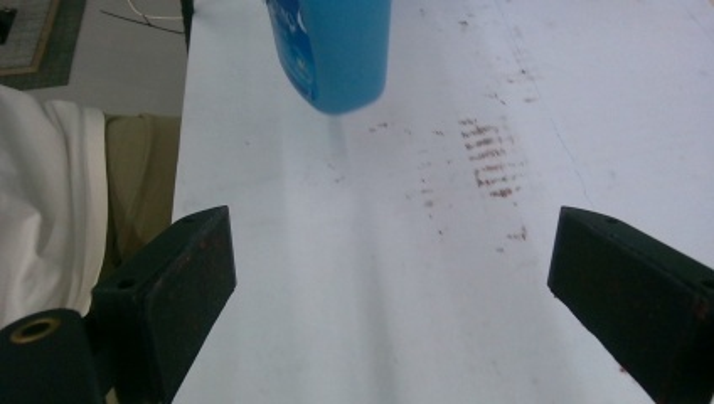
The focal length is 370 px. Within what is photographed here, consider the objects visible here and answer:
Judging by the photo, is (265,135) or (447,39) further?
(447,39)

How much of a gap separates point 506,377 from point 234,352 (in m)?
0.163

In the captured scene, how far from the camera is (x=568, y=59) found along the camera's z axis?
1.064 ft

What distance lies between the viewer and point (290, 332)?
22.8cm

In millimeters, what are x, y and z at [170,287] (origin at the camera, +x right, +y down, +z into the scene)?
(-34, 16, 67)

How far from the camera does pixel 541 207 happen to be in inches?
10.32

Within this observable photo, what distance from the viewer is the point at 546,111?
0.983ft

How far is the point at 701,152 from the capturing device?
281mm

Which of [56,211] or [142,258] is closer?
[142,258]

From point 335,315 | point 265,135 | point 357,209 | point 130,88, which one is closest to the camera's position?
point 335,315

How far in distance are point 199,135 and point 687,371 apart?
305mm

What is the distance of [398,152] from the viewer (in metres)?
0.284

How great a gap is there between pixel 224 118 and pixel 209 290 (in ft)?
0.809

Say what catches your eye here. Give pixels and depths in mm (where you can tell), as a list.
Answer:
- bottle (332, 51)
- sheet (489, 159): 280 mm

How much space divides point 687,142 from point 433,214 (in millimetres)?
214

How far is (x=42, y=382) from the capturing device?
5.0 centimetres

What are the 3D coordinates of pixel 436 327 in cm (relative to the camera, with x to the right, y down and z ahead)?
(5.0, 7.9, 22.8)

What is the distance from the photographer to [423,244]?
25.1 cm
